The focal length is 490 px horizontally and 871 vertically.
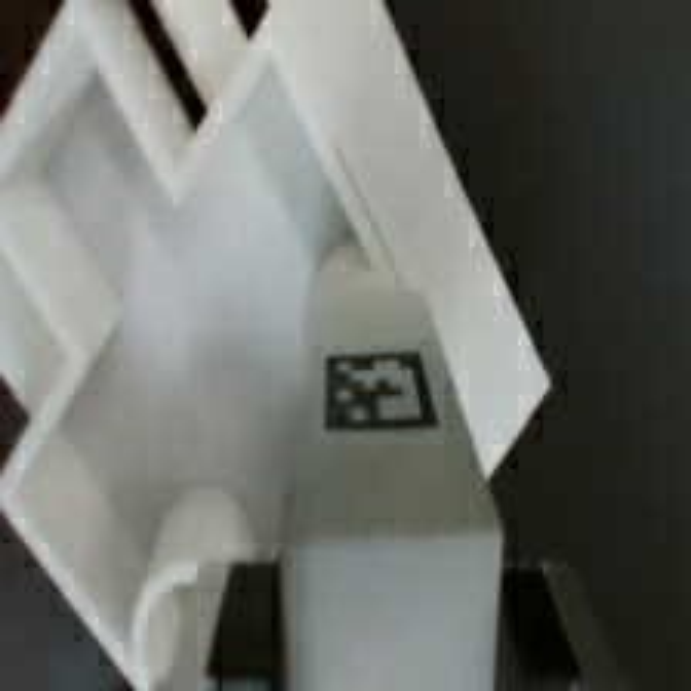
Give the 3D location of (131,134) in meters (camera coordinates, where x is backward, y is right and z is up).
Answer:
(-0.142, -0.064, 0.034)

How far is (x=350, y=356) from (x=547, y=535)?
118 millimetres

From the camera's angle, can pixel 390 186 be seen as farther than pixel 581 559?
No

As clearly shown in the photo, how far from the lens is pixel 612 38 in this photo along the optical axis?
0.15 meters

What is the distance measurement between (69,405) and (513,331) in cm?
13.5

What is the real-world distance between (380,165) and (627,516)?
12.5cm

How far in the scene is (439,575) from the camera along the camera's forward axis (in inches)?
2.53

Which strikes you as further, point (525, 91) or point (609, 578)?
point (609, 578)

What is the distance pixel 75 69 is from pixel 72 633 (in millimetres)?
108

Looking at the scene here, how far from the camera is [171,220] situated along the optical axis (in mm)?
147

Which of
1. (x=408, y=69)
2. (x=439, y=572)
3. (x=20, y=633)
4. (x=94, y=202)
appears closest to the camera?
(x=439, y=572)

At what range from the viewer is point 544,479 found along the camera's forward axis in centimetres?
17.4

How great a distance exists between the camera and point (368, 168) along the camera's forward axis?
12.2cm

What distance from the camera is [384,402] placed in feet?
0.27

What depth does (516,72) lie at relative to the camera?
149mm

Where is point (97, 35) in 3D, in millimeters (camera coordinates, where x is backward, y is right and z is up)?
(-114, -59, 40)

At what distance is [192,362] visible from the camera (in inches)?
6.11

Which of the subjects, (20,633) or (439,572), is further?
(20,633)

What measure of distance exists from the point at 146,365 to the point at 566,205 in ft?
0.45

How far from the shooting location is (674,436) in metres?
0.17

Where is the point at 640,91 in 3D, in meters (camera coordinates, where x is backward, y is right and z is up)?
(-0.153, 0.091, 0.044)

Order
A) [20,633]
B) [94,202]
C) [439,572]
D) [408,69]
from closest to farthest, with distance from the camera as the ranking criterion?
[439,572], [408,69], [94,202], [20,633]

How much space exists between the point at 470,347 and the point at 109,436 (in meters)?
0.11
